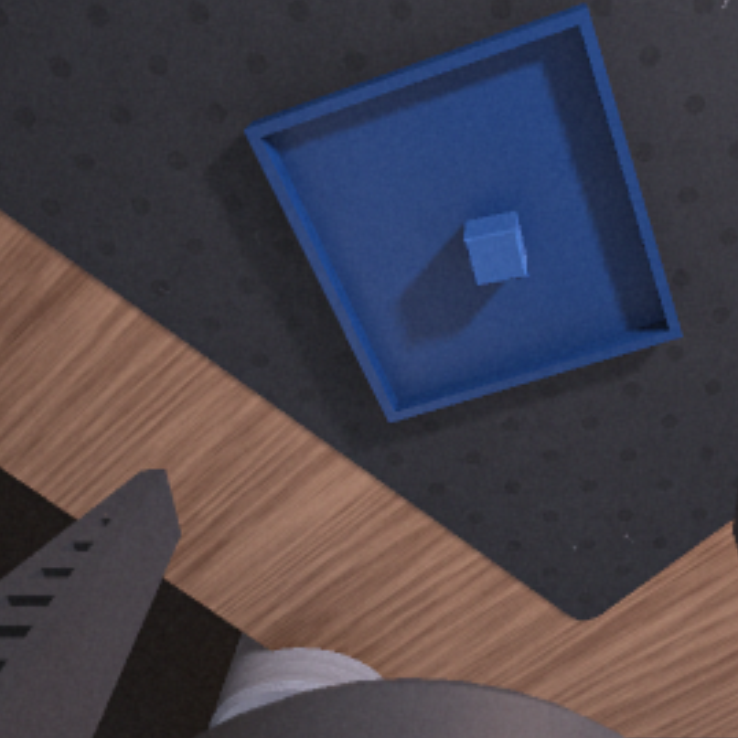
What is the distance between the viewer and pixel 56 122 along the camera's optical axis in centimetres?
29.9

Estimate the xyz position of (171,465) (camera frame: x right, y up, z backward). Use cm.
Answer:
(-8.0, -3.9, -37.3)

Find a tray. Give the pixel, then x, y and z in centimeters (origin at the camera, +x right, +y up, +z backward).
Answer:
(448,165), at (2.8, 7.0, -28.1)

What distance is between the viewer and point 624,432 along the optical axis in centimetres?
33.1

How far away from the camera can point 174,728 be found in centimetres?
71.4

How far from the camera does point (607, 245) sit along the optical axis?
11.30 inches

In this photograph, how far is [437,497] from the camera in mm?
362

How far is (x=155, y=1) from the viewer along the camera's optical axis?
27.2 centimetres

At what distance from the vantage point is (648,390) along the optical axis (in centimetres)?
31.9

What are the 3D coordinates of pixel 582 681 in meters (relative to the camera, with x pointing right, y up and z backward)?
(0.108, -0.154, -0.412)

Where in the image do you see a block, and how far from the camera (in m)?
[495,248], 0.275 m

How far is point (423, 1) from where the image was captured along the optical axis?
25.7cm
